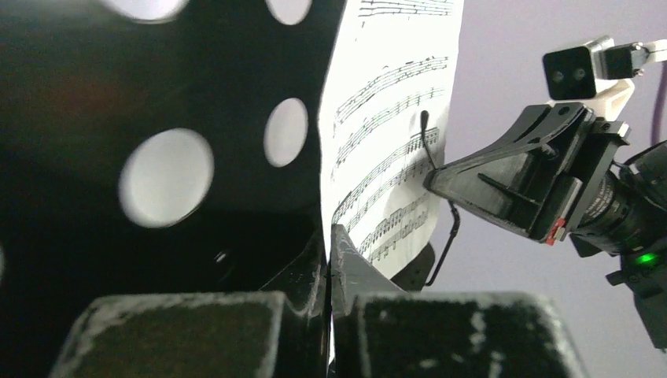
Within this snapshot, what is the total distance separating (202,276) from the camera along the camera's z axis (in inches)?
3.71

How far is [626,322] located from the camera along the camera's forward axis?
0.583 metres

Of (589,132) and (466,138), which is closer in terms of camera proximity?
(589,132)

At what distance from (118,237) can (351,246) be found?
67 mm

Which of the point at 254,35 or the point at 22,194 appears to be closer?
the point at 22,194

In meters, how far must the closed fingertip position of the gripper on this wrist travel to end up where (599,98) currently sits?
0.237

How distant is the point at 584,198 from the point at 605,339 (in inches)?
22.31

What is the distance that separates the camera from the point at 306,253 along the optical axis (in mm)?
105

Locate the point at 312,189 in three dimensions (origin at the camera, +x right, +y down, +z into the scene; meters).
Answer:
(-0.009, 0.000, 0.133)

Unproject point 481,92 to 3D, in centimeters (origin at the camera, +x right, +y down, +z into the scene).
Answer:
(28.3, -18.9, 65.0)

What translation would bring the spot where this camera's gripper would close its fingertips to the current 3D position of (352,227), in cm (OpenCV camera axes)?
(1.0, 0.1, 2.1)

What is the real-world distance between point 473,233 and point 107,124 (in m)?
0.765

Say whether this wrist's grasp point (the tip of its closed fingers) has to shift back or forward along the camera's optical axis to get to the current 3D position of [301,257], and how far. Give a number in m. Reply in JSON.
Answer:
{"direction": "back", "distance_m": 0.047}

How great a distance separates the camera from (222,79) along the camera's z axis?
0.263 ft

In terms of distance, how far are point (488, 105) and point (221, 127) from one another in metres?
0.668

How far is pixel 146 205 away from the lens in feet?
0.240

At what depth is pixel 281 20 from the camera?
92 millimetres

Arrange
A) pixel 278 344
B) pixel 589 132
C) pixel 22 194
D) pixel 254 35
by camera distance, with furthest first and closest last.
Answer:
1. pixel 589 132
2. pixel 254 35
3. pixel 22 194
4. pixel 278 344

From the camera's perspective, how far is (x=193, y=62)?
0.238ft

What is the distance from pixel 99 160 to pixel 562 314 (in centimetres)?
79.9

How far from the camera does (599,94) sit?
250mm

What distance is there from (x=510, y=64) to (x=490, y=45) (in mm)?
52

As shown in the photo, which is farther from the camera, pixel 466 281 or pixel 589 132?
pixel 466 281

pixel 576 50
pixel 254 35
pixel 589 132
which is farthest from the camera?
pixel 576 50

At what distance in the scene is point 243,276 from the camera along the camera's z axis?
11.0cm

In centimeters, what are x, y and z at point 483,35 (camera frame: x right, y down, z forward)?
(27.2, -28.4, 61.5)

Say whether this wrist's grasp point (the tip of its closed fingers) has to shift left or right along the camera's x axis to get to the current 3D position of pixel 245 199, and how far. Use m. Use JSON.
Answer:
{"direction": "left", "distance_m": 0.025}
